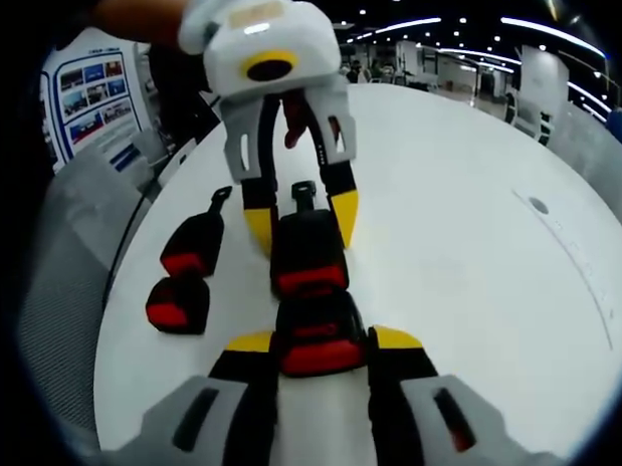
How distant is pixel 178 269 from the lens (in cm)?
15.6

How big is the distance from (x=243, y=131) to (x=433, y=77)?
6.233m

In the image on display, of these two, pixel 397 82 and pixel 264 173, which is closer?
pixel 264 173

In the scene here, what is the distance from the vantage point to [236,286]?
6.34 inches

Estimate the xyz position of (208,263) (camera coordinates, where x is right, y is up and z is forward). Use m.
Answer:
(-0.087, -0.026, 0.164)

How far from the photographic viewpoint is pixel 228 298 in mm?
153

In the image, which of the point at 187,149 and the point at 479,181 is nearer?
the point at 479,181

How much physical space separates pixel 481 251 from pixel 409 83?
227.92 inches

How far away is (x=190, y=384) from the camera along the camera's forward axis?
0.165 ft

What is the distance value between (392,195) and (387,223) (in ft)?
0.157

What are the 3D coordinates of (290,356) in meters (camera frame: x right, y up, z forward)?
(-0.011, -0.063, 0.096)

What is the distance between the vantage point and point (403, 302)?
0.131 metres

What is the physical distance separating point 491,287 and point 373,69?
19.209 ft

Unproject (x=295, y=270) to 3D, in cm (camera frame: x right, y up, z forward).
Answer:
(-0.9, -2.3, 12.7)

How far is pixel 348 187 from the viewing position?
150 millimetres

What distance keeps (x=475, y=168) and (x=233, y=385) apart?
0.378 metres

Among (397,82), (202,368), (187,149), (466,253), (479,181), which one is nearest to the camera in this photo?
(202,368)

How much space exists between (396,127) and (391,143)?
0.377ft

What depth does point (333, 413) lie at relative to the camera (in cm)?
8.7

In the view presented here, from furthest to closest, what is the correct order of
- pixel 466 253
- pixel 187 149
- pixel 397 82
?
pixel 397 82, pixel 187 149, pixel 466 253

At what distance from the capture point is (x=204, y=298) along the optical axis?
0.143m

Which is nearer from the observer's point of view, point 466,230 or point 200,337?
point 200,337

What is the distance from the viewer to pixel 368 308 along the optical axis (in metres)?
0.133
